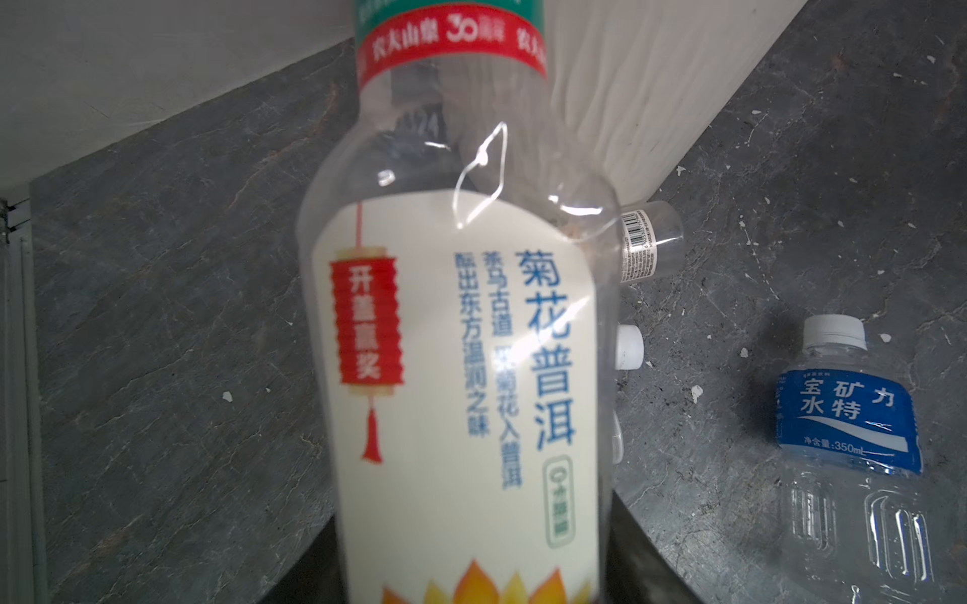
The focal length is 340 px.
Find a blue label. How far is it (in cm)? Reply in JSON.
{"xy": [844, 411], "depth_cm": 20.0}
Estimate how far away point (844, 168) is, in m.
0.324
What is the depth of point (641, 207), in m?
0.259
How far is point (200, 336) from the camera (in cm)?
30.1
